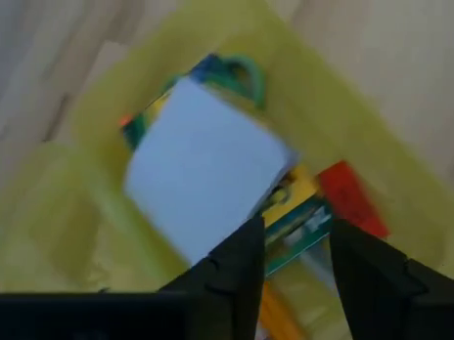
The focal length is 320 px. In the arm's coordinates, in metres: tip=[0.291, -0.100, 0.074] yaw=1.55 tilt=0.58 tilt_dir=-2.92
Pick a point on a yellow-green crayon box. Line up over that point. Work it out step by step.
Yellow-green crayon box: at (295, 220)
Where the gripper would land: (310, 238)
Offset right in the image ≈ -0.008 m
Offset up in the image ≈ 0.009 m
Image right, in the arm's axes = (cos(yaw), sin(yaw)) = (cos(1.55), sin(1.55)) = (0.021, 1.000)
Image up, in the arm's axes = (-sin(yaw), cos(yaw)) = (-1.000, 0.021)
Move = offset right · image right + offset up · image up = -0.008 · (0.021, 1.000) + 0.009 · (-1.000, 0.021) = (-0.009, -0.008) m
Target = tip + move = (0.291, -0.100) + (-0.009, -0.008) = (0.282, -0.108) m
Length of the move = √((-0.009)² + (-0.008)²) = 0.012 m
Lined up already (within 0.02 m)? 0.012 < 0.02, so yes
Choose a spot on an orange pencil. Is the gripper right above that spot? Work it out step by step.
Orange pencil: at (275, 322)
Where the gripper would land: (310, 238)
Offset right in the image ≈ -0.023 m
Offset up in the image ≈ -0.048 m
Image right, in the arm's axes = (cos(yaw), sin(yaw)) = (cos(1.55), sin(1.55)) = (0.021, 1.000)
Image up, in the arm's axes = (-sin(yaw), cos(yaw)) = (-1.000, 0.021)
Move = offset right · image right + offset up · image up = -0.023 · (0.021, 1.000) + (-0.048) · (-1.000, 0.021) = (0.048, -0.024) m
Target = tip + move = (0.291, -0.100) + (0.048, -0.024) = (0.339, -0.124) m
Length of the move = √(0.048² + (-0.024)²) = 0.054 m
Lined up (within 0.02 m)? 0.054 ≥ 0.02, so no
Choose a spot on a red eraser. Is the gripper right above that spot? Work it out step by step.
Red eraser: at (348, 196)
Where the gripper would land: (310, 238)
Offset right in the image ≈ 0.022 m
Offset up in the image ≈ 0.023 m
Image right, in the arm's axes = (cos(yaw), sin(yaw)) = (cos(1.55), sin(1.55)) = (0.021, 1.000)
Image up, in the arm's axes = (-sin(yaw), cos(yaw)) = (-1.000, 0.021)
Move = offset right · image right + offset up · image up = 0.022 · (0.021, 1.000) + 0.023 · (-1.000, 0.021) = (-0.023, 0.022) m
Target = tip + move = (0.291, -0.100) + (-0.023, 0.022) = (0.268, -0.078) m
Length of the move = √((-0.023)² + 0.022²) = 0.032 m
Lined up (within 0.02 m)? 0.032 ≥ 0.02, so no
